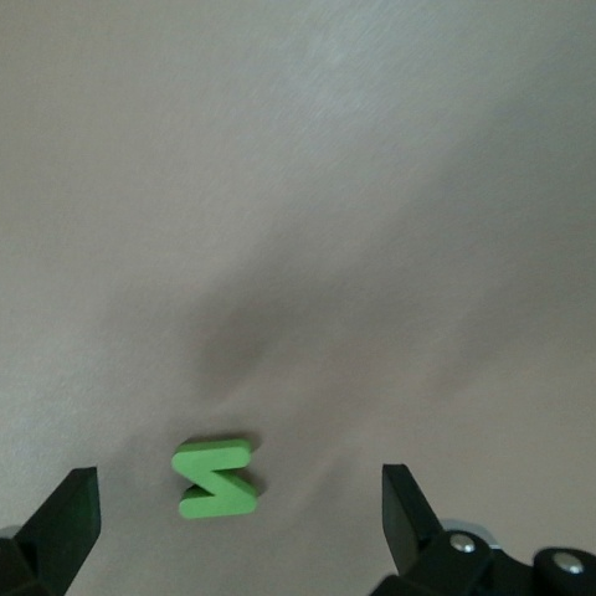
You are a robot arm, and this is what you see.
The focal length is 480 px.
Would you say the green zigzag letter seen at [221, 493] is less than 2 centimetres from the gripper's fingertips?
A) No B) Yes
A
